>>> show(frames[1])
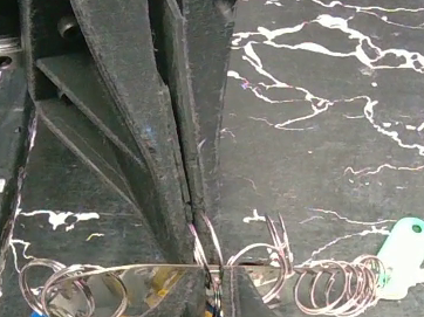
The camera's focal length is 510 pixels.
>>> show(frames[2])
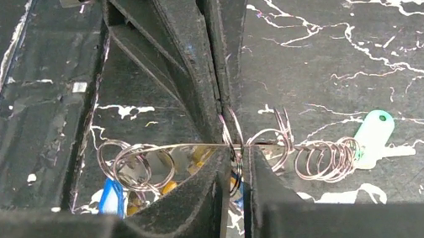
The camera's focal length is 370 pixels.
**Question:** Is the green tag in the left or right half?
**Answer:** right

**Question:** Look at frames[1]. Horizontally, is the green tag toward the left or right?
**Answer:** right

